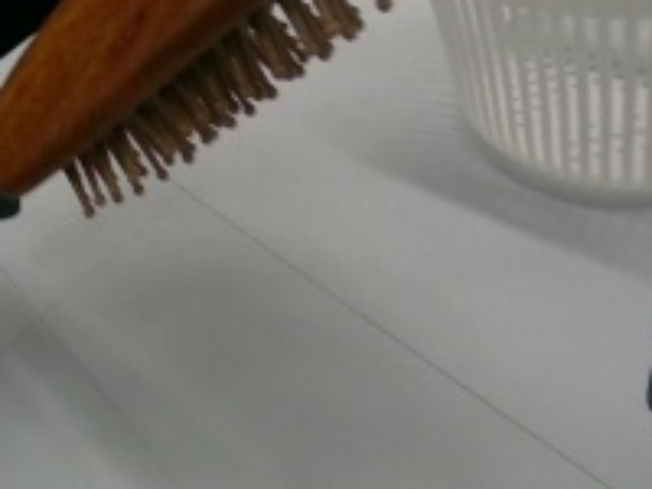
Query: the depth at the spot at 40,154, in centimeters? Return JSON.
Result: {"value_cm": 16.9}
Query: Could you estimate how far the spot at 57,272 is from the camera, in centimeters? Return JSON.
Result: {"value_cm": 33.9}
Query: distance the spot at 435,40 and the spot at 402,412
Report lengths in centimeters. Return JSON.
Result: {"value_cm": 19.8}
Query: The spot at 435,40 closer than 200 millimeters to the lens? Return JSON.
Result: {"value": false}
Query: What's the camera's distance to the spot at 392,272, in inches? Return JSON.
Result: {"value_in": 11.1}
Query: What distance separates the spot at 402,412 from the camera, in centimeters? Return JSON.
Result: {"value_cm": 24.5}
